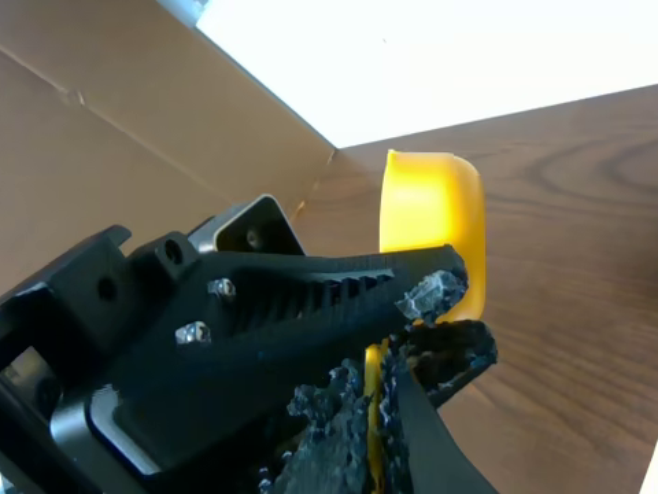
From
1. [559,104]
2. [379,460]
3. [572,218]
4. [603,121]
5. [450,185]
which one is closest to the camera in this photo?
[379,460]

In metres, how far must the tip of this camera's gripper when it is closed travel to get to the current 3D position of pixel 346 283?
0.029

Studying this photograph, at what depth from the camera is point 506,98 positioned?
541 mm

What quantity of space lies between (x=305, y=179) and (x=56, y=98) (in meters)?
0.433

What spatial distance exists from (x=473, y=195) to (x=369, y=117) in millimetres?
681

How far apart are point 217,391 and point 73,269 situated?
49 mm

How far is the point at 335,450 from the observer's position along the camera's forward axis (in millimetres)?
66

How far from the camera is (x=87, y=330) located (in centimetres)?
10.2

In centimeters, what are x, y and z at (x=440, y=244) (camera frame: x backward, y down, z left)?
(-11.4, -0.1, -2.9)

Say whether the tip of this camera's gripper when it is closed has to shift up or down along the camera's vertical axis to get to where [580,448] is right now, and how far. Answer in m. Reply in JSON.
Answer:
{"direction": "down", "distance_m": 0.109}

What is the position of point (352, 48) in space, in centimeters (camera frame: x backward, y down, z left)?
(-62.0, -27.8, -3.5)

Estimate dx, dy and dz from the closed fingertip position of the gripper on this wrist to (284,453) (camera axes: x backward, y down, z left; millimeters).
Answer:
(-14, 16, 18)

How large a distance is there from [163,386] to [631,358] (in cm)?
33.9

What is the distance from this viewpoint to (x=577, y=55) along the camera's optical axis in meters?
0.432

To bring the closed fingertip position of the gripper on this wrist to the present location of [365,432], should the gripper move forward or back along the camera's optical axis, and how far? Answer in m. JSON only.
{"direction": "back", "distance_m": 0.024}

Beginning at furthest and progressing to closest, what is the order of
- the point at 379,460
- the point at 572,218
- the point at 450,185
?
the point at 572,218 > the point at 450,185 > the point at 379,460

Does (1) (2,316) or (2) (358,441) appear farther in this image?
(1) (2,316)

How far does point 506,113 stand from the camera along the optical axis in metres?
0.566

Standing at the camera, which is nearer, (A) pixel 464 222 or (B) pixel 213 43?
(A) pixel 464 222

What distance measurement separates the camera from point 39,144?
0.707m

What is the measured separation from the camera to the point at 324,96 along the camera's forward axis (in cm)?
78.5

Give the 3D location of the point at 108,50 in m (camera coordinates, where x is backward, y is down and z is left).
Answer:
(-0.740, -0.318, 0.354)

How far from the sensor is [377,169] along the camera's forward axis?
761mm

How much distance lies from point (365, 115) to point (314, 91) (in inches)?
3.97

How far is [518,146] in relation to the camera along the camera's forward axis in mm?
520

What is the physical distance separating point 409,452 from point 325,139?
0.903 meters

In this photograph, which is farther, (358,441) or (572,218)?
(572,218)
